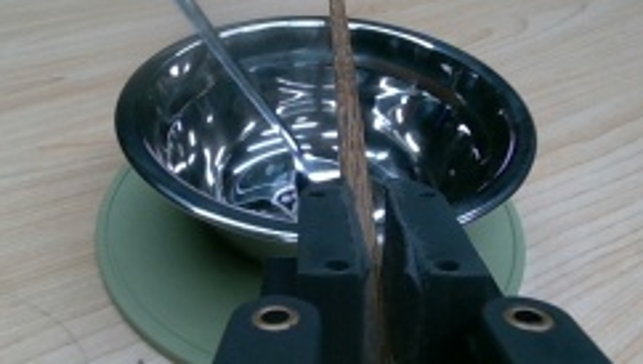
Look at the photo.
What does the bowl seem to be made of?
Shiny metal, probably stainless steel
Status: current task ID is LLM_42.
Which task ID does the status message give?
The current task ID is LLM_42.
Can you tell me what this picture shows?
A black gripper holds a thin brown stick in front of a shiny bowl with a slim silver utensil in it, set on a round green mat.
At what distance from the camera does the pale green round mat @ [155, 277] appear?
192 millimeters
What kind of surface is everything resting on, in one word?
Table
